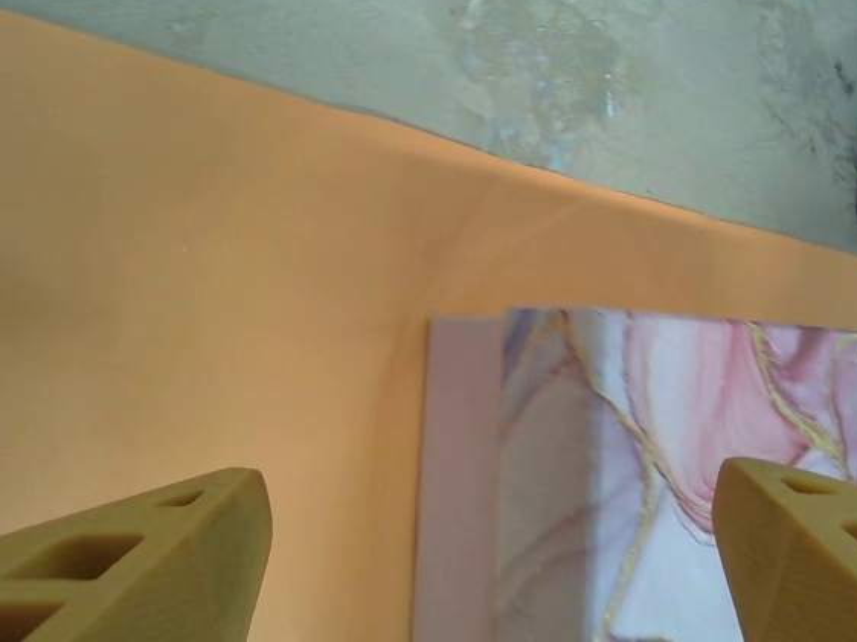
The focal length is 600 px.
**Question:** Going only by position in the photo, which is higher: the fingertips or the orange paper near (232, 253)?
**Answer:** The orange paper near (232, 253)

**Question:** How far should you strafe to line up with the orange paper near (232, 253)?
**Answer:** Left 6.2 centimetres

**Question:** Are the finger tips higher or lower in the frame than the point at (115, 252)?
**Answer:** Lower

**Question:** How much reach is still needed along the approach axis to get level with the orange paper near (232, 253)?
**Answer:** Approximately 6.2 centimetres

